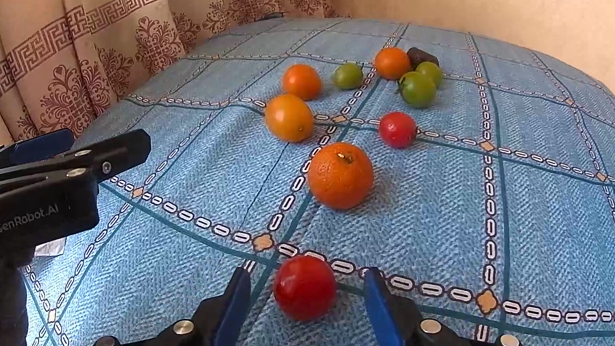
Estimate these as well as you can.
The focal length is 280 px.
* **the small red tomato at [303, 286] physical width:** 3 cm
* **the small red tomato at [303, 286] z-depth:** 11 cm
